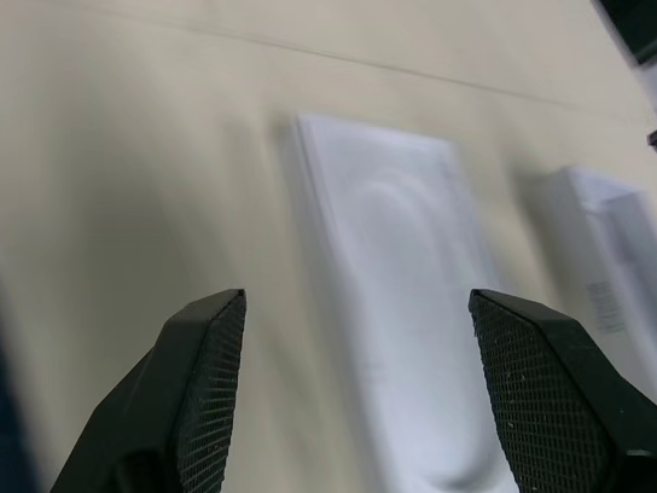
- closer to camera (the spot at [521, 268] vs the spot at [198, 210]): The spot at [198, 210]
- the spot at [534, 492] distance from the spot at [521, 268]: 242 millimeters
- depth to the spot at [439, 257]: 247 millimeters
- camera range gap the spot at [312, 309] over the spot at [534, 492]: 124 millimeters
